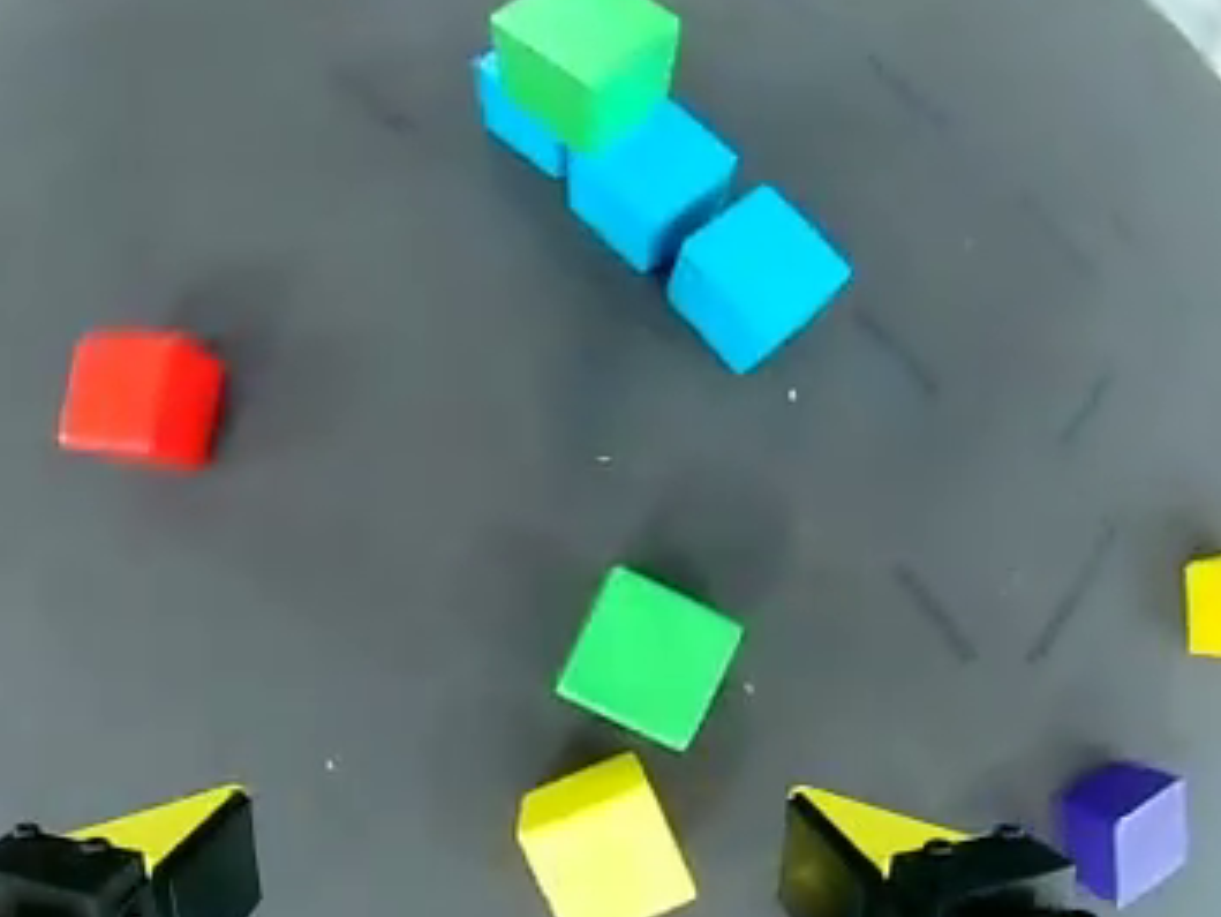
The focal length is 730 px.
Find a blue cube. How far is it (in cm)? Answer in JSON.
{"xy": [755, 275], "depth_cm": 15.1}
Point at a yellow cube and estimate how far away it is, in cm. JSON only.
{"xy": [596, 835], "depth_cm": 14.3}
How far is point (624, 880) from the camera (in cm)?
14.3
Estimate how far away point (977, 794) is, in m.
0.170
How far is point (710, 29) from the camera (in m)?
0.187
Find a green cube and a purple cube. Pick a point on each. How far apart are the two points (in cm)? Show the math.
Green cube: at (648, 655), depth ≈ 14.6 cm
Purple cube: at (1125, 828), depth ≈ 13.9 cm
Gap in the image plane ≈ 14.6 cm
Depth gap = 14.6 − 13.9 = 0.7 cm
Straight-line distance = √(gap in the image plane² + depth gap²) = √(14.6² + 0.7²) = 14.6 cm
